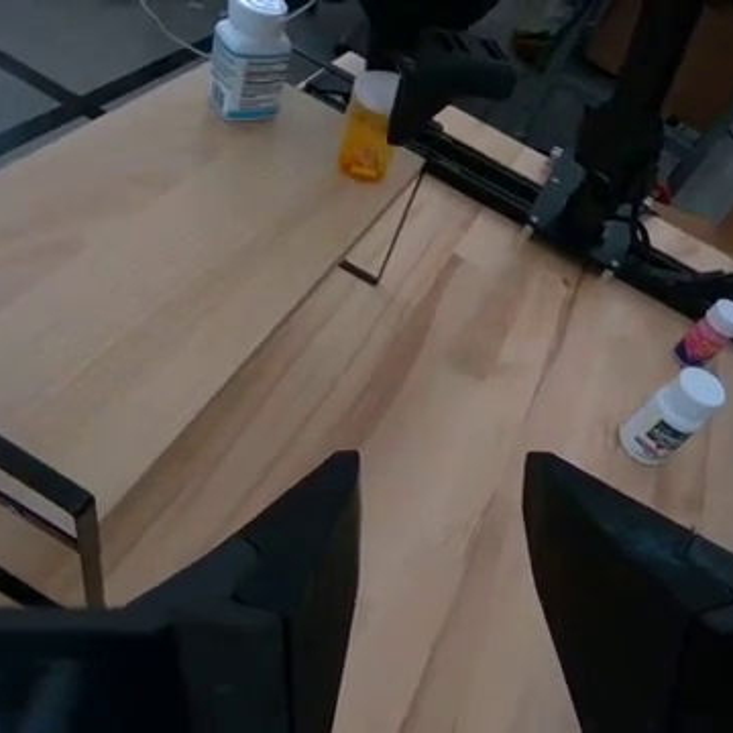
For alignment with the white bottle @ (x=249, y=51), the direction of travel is left.
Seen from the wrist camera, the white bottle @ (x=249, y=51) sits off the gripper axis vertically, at 110 millimetres up.
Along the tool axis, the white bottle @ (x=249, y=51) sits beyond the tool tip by 413 millimetres.
